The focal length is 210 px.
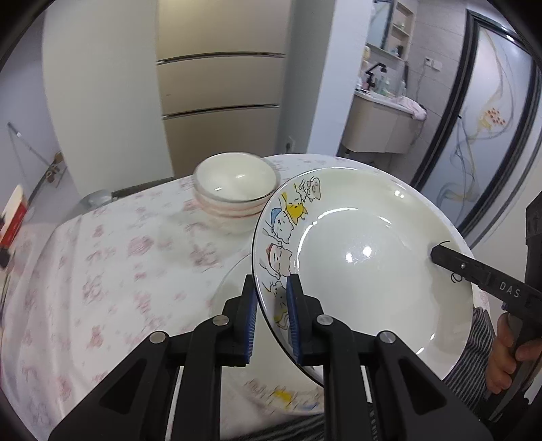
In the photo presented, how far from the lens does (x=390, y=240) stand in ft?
0.586

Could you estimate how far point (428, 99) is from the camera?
3.838ft

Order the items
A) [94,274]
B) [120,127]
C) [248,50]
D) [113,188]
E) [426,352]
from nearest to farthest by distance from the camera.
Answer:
1. [426,352]
2. [94,274]
3. [248,50]
4. [120,127]
5. [113,188]

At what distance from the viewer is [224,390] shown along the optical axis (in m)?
0.167

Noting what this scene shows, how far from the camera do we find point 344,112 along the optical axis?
1.035 m

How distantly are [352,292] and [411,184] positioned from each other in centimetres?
207.1

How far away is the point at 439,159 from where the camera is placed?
1345 mm

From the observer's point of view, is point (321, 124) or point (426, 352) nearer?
point (426, 352)

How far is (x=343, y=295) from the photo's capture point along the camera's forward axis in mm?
145

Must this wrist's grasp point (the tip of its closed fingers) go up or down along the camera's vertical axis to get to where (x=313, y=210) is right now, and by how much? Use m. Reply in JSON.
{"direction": "up", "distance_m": 0.049}

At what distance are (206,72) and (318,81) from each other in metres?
0.590

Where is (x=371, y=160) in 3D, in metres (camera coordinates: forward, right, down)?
(2.029, 1.128, -0.723)

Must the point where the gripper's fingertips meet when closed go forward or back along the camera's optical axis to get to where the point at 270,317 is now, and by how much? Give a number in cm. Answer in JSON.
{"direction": "back", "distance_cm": 2.7}

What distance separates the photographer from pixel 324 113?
3.307 feet

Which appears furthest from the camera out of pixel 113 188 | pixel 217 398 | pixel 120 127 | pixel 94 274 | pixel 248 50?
pixel 113 188

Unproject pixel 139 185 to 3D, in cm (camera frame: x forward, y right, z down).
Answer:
(130.1, -96.5, -30.0)

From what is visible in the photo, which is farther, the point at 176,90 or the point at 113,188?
the point at 113,188

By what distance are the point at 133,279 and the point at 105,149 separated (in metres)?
1.291

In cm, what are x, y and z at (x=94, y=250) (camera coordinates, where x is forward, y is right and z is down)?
(25.5, -29.3, 4.1)

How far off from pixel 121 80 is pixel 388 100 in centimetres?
176.9

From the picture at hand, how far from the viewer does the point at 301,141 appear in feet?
3.949

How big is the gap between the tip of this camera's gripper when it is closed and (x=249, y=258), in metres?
0.159

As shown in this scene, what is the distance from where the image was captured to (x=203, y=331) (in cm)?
6.9

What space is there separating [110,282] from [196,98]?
29.41 inches

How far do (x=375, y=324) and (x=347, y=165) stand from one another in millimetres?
458

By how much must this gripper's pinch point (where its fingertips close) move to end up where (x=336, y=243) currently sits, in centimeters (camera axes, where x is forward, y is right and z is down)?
(3.9, 5.7, -2.0)

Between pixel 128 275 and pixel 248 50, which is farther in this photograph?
pixel 248 50
